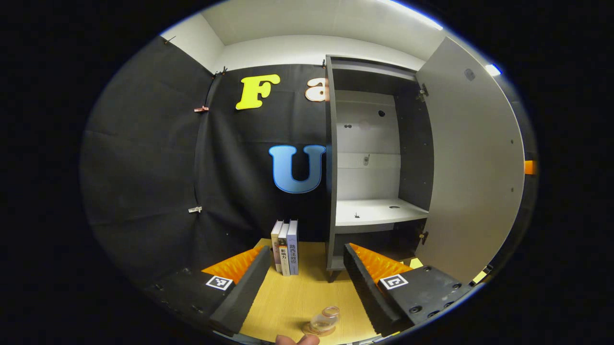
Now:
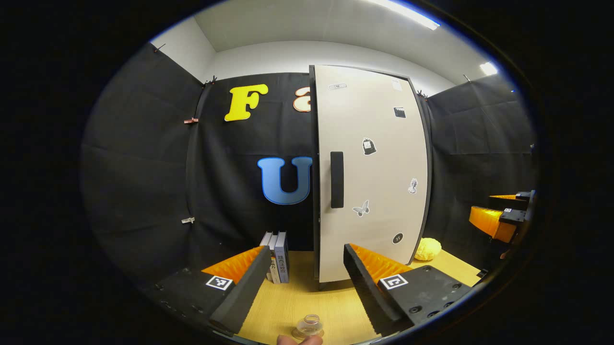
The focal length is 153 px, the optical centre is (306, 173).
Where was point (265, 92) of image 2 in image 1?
[277, 82]
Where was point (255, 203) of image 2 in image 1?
[266, 192]
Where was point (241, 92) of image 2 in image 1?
[253, 82]
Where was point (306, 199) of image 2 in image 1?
[317, 187]
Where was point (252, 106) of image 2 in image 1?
[264, 95]
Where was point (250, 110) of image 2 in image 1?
[261, 99]
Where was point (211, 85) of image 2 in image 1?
[222, 75]
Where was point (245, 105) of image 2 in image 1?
[257, 94]
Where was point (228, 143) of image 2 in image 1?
[239, 130]
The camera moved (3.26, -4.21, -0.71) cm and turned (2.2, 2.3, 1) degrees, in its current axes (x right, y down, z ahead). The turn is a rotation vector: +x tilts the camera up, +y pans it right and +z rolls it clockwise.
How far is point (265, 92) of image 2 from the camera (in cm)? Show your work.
Same point in image 1: (277, 82)
Lens distortion: too large to triangulate
Depth ≈ 86.8 cm
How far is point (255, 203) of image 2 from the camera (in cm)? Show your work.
Same point in image 1: (266, 192)
Lens distortion: small
Corrected for the turn = (266, 192) rotated by (-2.2, -2.3, -1) degrees = (260, 199)
Shift in x = 260 − 255 = 5 px, too small to triangulate
Depth ≈ 85.9 cm
